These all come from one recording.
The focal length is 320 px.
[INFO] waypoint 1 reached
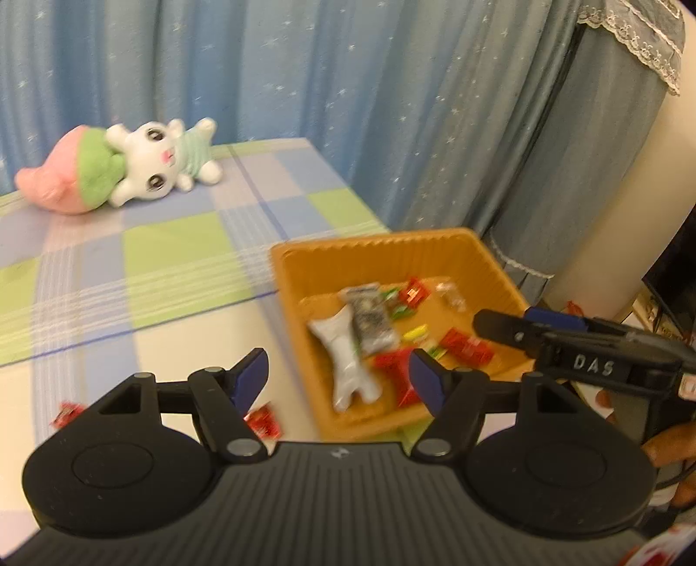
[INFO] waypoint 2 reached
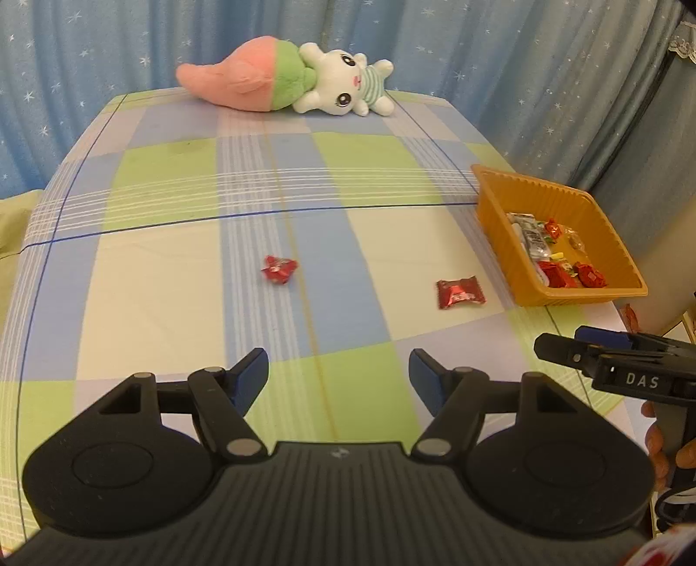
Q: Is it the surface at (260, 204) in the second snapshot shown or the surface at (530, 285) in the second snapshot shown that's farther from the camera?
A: The surface at (260, 204) in the second snapshot shown is further away.
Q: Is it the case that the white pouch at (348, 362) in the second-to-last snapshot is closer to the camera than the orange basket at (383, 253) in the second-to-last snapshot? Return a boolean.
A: True
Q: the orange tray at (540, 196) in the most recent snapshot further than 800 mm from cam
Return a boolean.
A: False
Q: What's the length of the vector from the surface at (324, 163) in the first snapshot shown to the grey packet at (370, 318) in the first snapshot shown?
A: 382 mm
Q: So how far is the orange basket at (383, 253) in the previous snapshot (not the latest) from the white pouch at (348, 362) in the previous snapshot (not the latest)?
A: Looks like 142 mm.
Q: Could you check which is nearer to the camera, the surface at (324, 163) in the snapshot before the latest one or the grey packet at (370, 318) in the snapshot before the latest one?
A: The grey packet at (370, 318) in the snapshot before the latest one is closest.
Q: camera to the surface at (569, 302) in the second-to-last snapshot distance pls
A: It's 1282 mm away.
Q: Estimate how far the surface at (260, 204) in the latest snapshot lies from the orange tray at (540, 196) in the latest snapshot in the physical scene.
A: 406 mm
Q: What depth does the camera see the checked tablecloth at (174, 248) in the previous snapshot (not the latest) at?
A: The checked tablecloth at (174, 248) in the previous snapshot (not the latest) sits about 389 mm away.
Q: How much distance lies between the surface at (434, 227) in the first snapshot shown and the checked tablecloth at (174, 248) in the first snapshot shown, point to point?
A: Close to 1151 mm.
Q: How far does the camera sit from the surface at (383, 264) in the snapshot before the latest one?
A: 389 mm, roughly.
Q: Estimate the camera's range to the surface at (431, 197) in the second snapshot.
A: Estimated at 427 mm.
